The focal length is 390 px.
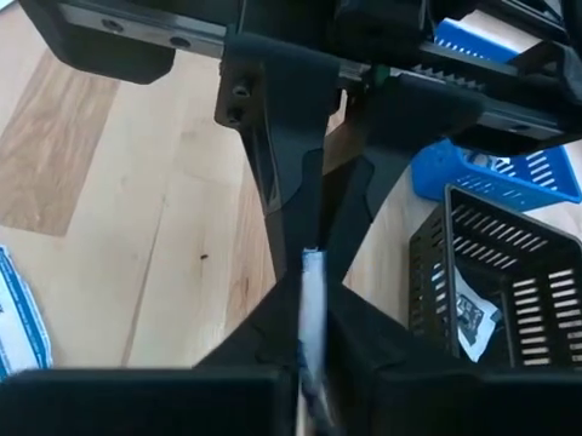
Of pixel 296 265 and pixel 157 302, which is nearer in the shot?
pixel 296 265

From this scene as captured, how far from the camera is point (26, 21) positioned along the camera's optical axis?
236 millimetres

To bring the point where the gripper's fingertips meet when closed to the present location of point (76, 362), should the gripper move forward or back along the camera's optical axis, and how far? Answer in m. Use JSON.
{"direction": "forward", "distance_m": 0.059}

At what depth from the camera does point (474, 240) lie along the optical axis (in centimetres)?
27.4

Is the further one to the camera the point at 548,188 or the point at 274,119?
the point at 548,188

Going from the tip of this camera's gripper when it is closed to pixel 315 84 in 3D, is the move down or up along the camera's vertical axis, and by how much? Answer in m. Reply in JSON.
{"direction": "up", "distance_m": 0.052}

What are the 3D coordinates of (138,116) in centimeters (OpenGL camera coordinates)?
(-9.4, 6.3, -23.8)

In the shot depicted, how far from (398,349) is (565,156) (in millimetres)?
310

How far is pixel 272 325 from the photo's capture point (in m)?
0.073

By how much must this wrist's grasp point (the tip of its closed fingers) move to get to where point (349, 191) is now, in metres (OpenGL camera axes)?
(0.012, 0.026, -0.002)

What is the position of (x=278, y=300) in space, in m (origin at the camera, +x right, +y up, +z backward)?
(-0.003, -0.018, -0.085)

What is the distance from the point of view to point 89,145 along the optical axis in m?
0.217

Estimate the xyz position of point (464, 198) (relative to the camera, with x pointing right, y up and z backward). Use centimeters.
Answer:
(10.6, 1.2, -24.6)

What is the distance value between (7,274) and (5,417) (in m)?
0.172

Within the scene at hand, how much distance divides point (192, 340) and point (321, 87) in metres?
0.145

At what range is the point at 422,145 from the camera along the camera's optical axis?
11.1cm

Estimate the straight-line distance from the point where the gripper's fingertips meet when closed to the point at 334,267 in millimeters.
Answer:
15

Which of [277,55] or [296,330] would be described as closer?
[296,330]

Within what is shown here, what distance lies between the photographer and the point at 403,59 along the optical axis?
0.107 metres

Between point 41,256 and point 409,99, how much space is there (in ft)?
0.578

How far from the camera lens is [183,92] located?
10.28 inches

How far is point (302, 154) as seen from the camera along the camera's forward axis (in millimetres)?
102

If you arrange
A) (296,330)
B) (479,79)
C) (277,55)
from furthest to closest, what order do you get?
1. (479,79)
2. (277,55)
3. (296,330)

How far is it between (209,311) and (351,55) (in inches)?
5.77

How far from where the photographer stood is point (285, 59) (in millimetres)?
94

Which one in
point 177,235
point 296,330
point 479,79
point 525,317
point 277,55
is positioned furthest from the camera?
point 525,317

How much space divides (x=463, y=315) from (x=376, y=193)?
0.181 m
